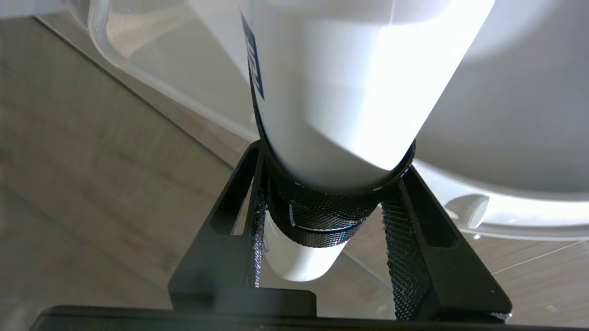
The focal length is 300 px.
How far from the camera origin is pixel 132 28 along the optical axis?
207mm
